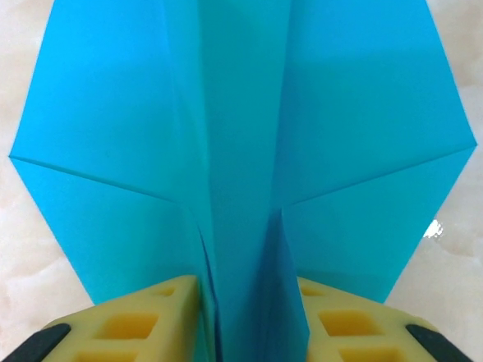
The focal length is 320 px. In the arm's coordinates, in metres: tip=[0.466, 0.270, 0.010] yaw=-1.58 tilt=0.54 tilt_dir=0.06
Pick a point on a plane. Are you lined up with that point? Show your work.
Plane: pixel (245, 132)
Where the gripper would land: (239, 290)
Offset right in the picture ≈ 0.002 m
Offset up in the picture ≈ 0.044 m
Picture right, in the arm's axes = (cos(yaw), sin(yaw)) = (cos(-1.58), sin(-1.58)) = (-0.009, -1.000)
Picture up, in the arm's axes = (-sin(yaw), cos(yaw)) = (1.000, -0.009)
Move = offset right × picture right + offset up × picture up = 0.002 × (-0.009, -1.000) + 0.044 × (1.000, -0.009) = (0.044, -0.002) m
Goal = tip + move = (0.466, 0.270) + (0.044, -0.002) = (0.510, 0.268) m
Distance to move = √(0.044² + (-0.002)²) = 0.044 m
Lined up (within 0.02 m)? 0.044 ≥ 0.02, so no
